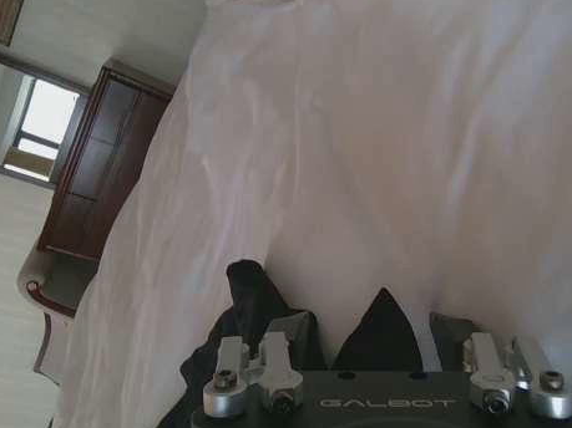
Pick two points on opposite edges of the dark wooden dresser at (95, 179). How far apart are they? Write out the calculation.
Physical size ≈ 115.2 cm
Edge pixels: (65, 253), (139, 73)
Size in the image = sqrt((139 - 65)^2 + (253 - 73)^2) = 195 px
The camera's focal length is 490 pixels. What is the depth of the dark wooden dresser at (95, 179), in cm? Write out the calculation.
Depth = focal length * physical size / size in the image = 490 * 115.2 / 195 = 289.5 cm
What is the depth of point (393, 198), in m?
0.235
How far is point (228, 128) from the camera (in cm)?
57.6
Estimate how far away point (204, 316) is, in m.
0.459
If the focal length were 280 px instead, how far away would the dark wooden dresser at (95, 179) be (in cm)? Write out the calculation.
Depth = focal length * physical size / size in the image = 280 * 115.2 / 195 = 165.4 cm
